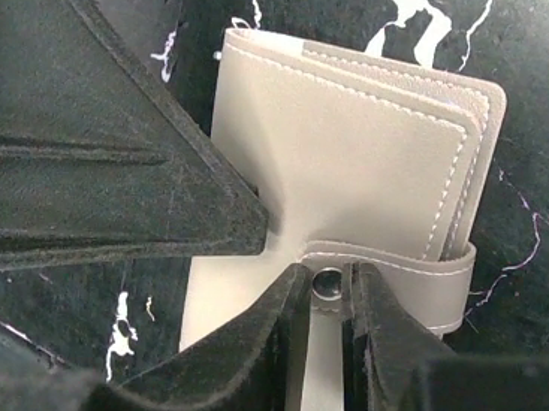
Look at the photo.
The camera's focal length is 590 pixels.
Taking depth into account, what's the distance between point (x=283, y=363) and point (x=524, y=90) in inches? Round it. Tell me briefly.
Roughly 4 inches.

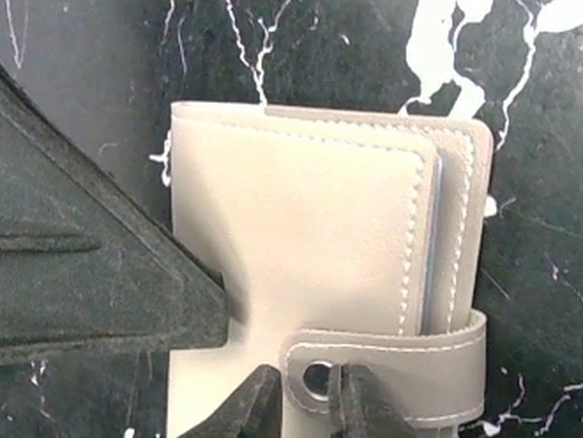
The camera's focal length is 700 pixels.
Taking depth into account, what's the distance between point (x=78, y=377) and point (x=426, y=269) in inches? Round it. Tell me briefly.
Roughly 5 inches.

